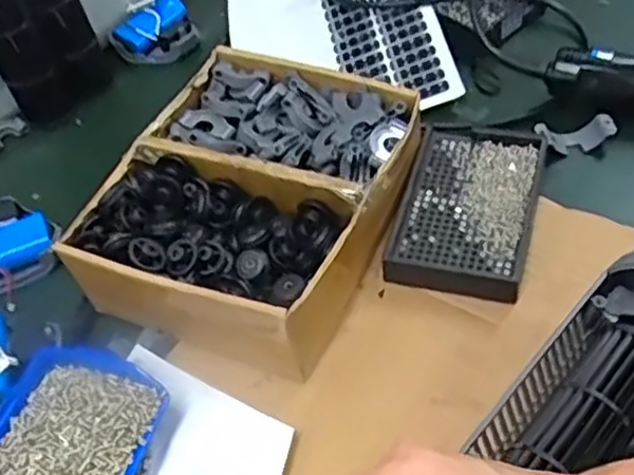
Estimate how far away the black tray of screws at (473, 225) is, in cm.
49.9
